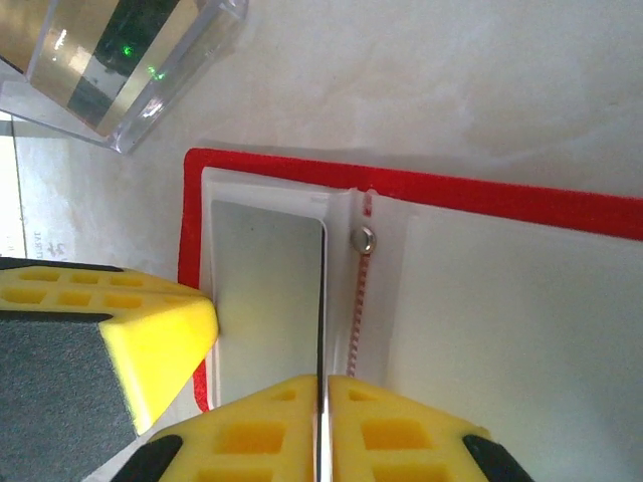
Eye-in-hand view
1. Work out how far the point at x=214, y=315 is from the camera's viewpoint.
Its depth is about 13.5 centimeters.
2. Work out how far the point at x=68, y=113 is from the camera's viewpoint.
Its depth is about 16.3 centimeters.
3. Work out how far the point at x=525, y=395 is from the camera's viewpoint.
Its depth is about 7.0 centimeters.
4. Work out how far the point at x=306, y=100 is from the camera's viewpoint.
Its depth is about 10.4 centimeters.
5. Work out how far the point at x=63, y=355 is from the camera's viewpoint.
Its depth is about 9.5 centimeters.
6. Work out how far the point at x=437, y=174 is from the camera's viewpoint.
Its depth is about 8.2 centimeters.
